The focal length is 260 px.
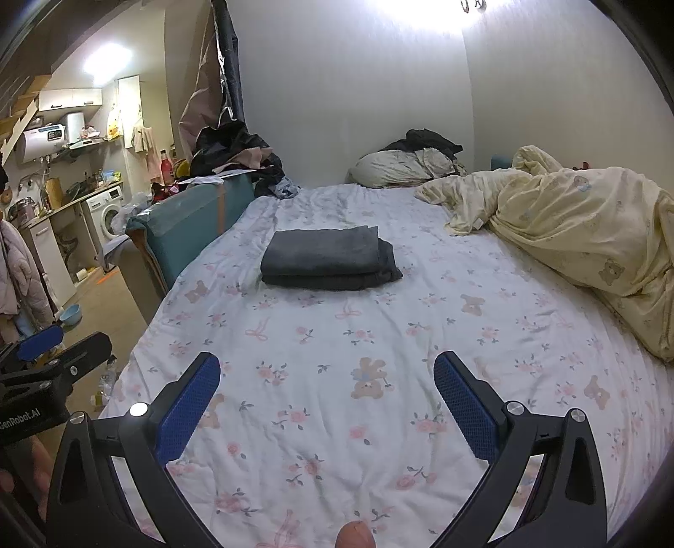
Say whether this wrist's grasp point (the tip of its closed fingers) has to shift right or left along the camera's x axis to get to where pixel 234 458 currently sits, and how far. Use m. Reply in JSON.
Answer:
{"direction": "left", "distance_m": 0.116}

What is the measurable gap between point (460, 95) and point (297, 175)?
1.291 metres

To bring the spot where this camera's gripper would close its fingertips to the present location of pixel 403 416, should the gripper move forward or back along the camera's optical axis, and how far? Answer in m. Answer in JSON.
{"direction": "forward", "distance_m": 0.163}

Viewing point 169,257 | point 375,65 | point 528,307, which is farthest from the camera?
point 375,65

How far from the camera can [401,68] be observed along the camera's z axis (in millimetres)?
1202

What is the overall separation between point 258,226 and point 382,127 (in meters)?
1.089

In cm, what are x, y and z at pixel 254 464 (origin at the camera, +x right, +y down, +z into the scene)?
(-8.8, 22.2, 24.6)

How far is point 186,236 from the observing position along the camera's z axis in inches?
25.64

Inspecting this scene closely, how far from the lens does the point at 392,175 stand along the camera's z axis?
53.11 inches

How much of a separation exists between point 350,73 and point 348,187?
0.782 meters

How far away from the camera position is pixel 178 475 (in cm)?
21.5

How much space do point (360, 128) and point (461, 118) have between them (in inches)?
28.59

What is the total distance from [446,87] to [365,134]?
0.695m

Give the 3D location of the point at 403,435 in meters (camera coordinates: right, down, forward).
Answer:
(0.093, 0.190, 0.268)

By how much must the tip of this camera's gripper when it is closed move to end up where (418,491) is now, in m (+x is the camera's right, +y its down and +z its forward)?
(0.097, 0.191, 0.068)

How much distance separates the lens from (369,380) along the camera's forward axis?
0.351 metres

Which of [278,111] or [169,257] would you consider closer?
[169,257]

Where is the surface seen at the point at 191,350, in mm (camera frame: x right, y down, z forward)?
(-245, 125, 411)

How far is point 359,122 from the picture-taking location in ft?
4.635

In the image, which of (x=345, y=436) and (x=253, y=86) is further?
(x=253, y=86)

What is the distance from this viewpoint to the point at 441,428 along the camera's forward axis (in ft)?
0.862

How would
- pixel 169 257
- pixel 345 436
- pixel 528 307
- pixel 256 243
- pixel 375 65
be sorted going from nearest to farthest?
1. pixel 345 436
2. pixel 528 307
3. pixel 169 257
4. pixel 256 243
5. pixel 375 65

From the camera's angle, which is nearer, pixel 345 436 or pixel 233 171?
pixel 345 436

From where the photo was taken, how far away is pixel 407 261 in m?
0.616

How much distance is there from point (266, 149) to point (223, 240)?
65.9cm

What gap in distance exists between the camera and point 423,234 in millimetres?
753

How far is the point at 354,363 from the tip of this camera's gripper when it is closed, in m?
0.273
